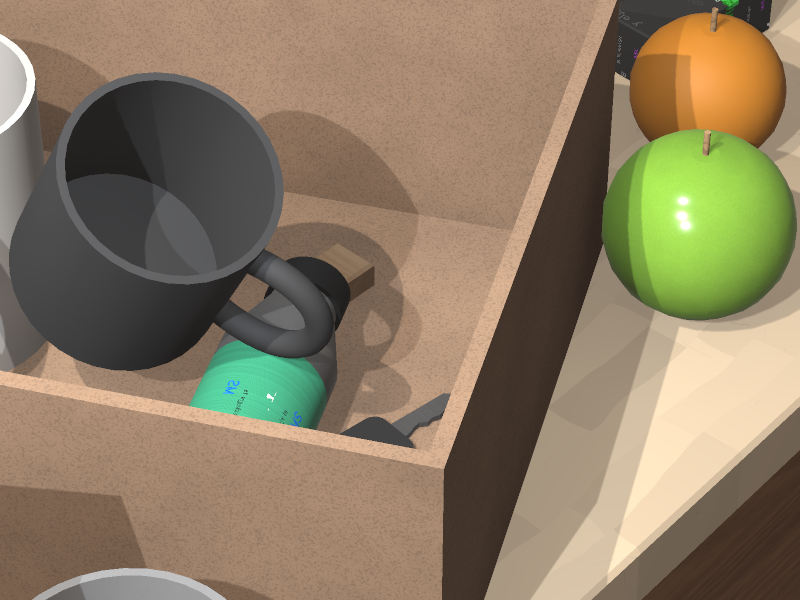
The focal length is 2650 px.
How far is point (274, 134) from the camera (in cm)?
105.8
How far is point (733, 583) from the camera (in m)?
2.188
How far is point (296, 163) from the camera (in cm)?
106.5
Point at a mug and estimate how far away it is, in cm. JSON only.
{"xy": [162, 213], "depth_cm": 96.0}
